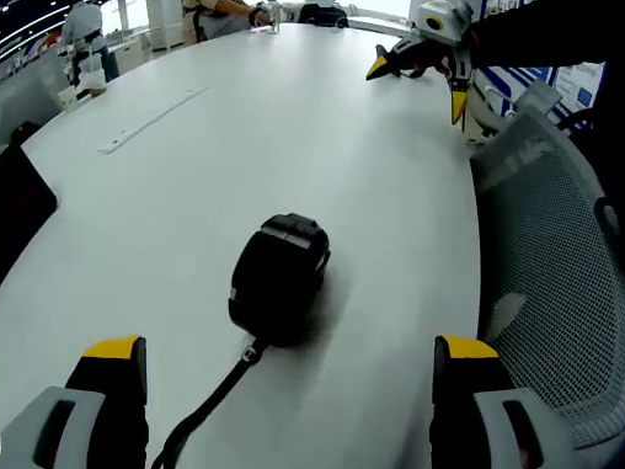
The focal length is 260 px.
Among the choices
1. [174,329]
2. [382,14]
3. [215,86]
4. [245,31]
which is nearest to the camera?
[174,329]

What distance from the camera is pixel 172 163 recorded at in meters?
0.329

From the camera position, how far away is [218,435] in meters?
0.142

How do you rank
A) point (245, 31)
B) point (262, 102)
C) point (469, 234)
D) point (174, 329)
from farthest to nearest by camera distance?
point (245, 31), point (262, 102), point (469, 234), point (174, 329)

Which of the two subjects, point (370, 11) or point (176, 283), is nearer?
point (176, 283)

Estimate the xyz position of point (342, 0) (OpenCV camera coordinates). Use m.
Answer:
(0.655, -4.389, 3.440)

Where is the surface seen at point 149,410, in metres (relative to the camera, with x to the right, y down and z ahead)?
(-0.126, 0.144, 0.142)

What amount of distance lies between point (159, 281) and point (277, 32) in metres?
1.462

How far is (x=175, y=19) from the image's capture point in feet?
11.514

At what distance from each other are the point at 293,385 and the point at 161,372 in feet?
0.353

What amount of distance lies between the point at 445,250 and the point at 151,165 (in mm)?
408

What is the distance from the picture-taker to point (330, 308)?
21.9 centimetres

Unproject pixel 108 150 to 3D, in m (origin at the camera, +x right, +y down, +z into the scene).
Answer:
(-0.366, -0.147, 0.348)

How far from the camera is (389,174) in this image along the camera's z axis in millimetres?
337

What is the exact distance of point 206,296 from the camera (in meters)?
0.215

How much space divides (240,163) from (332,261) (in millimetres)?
188

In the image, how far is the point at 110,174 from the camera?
12.15 inches

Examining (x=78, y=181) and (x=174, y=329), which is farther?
(x=78, y=181)

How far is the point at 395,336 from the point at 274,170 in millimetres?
240

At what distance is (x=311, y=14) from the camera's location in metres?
1.574

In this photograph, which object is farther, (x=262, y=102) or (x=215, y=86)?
(x=215, y=86)

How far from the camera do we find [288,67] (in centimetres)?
63.3

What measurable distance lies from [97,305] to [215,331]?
0.438 ft
